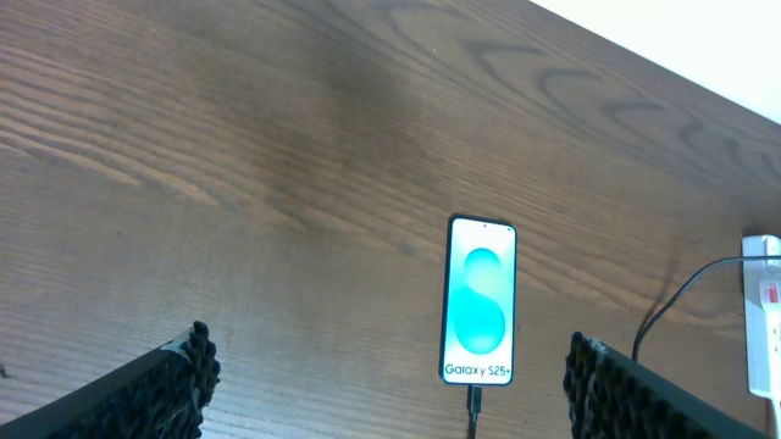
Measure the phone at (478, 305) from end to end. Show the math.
Physical size: about 15.8 cm
Edge pixels: (475, 383), (482, 219)
Size in the image = sqrt((482 - 475)^2 + (383 - 219)^2) = 164 px
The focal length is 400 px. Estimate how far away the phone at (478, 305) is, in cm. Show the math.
Distance = focal length * physical size / size in the image = 400 * 15.8 / 164 = 38.5 cm
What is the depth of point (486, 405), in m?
0.377
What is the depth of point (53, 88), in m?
0.307
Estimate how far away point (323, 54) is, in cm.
38.7
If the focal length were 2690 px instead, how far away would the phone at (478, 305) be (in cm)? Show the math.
Distance = focal length * physical size / size in the image = 2690 * 15.8 / 164 = 259.2 cm
